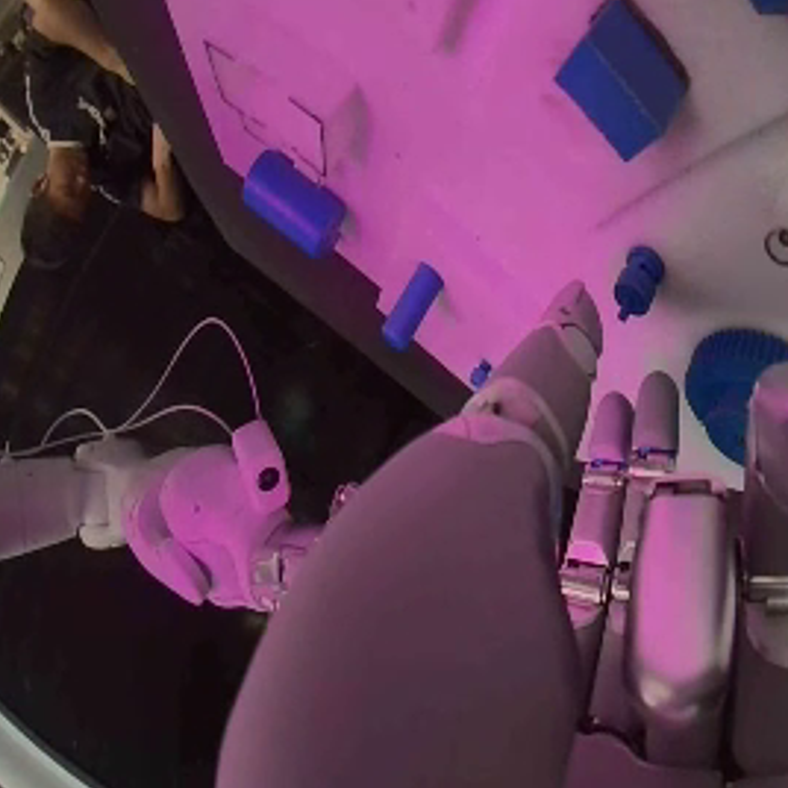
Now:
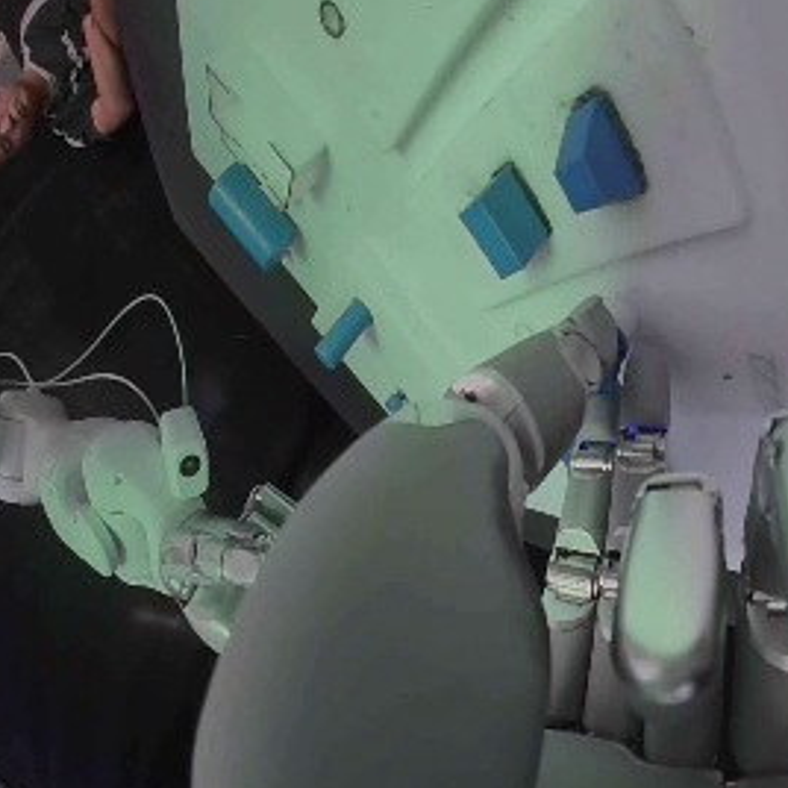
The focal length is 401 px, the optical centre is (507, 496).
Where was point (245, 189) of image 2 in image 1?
[279, 175]
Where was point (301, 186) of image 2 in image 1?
[337, 143]
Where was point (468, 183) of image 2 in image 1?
[553, 48]
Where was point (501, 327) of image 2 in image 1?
[612, 252]
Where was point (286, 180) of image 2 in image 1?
[317, 140]
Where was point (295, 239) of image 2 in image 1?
[344, 217]
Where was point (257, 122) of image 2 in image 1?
[267, 77]
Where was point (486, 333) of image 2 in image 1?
[592, 264]
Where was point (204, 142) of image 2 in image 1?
[227, 138]
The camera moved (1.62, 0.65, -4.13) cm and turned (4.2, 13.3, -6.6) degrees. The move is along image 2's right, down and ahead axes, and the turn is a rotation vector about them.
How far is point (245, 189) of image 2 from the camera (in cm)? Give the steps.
In image 1: (279, 175)
Lens distortion: too large to triangulate
Estimated depth ≈ 19.5 cm
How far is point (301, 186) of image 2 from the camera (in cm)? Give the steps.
In image 1: (337, 143)
Lens distortion: too large to triangulate
Estimated depth ≈ 16.2 cm
